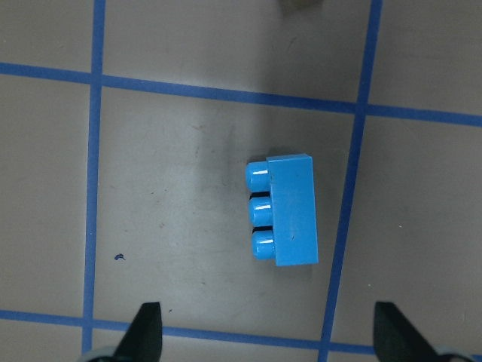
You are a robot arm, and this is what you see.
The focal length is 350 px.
Would the blue block make it through a 10 centimetres-wide passage? (yes/no)
Yes
What is the length of the blue block at its widest or tallest, whichever is longer? [cm] Digits only.
9.5
depth of the blue block
[cm] Digits only.
29.5
